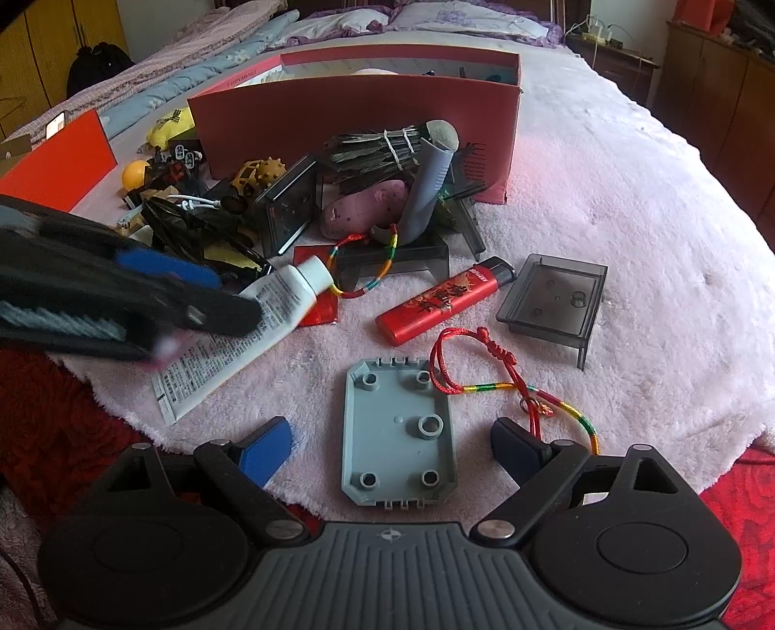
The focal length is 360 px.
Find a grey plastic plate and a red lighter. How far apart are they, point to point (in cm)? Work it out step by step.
Grey plastic plate: at (397, 432), depth ~ 14.8 cm
Red lighter: at (443, 298), depth ~ 18.2 cm
Gap across the image ~ 6.4 cm
Depth gap = 18.2 - 14.8 = 3.4 cm
Straight-line distance = sqrt(gap across the image**2 + depth gap**2) = sqrt(6.4**2 + 3.4**2) = 7.2 cm
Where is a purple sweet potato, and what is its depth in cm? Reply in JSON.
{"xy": [366, 211], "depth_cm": 21.0}
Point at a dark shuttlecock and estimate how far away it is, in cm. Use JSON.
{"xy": [383, 146], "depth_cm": 19.8}
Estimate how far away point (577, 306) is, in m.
0.171
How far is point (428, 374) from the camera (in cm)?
16.0
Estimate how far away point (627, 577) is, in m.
0.038
